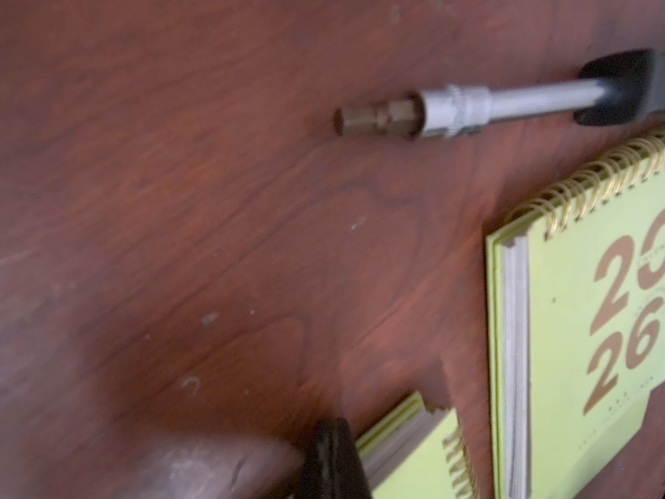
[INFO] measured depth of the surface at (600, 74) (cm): 9
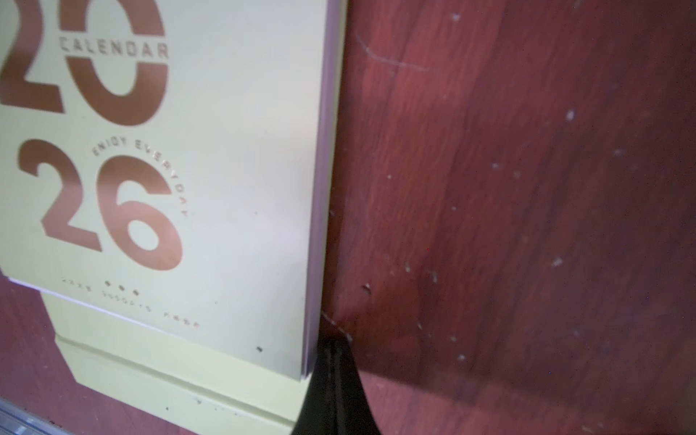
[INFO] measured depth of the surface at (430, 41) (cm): 6
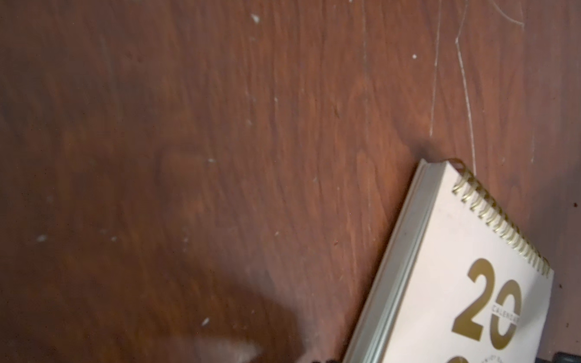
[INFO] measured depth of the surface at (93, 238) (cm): 7
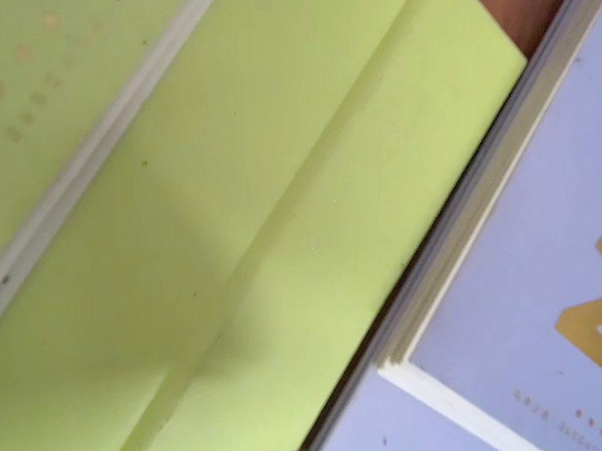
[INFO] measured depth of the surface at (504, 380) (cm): 14
